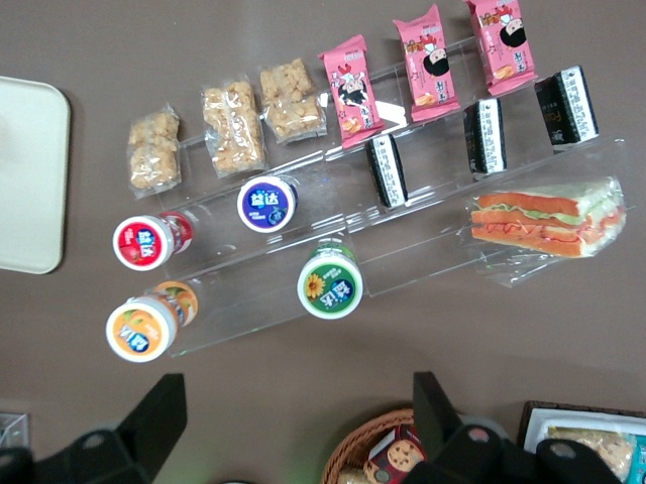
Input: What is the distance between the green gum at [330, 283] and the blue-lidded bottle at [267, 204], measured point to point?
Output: 10.9 cm
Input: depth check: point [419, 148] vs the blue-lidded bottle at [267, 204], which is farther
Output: Point [419, 148]
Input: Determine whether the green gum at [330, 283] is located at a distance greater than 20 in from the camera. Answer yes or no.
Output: No
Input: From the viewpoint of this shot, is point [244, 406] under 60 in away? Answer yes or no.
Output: Yes
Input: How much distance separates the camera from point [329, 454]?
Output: 60.4 cm
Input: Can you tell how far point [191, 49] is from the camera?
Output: 52.0 cm
